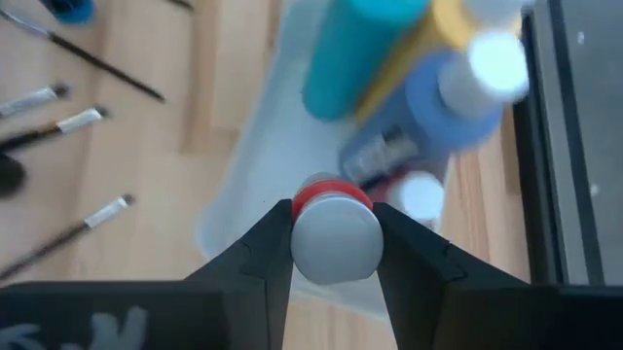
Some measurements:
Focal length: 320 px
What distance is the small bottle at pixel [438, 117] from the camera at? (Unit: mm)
From the lens, the small bottle at pixel [438, 117] is about 142 millimeters away.
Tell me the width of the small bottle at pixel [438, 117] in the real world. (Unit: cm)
The estimated width of the small bottle at pixel [438, 117] is 4.2 centimeters.
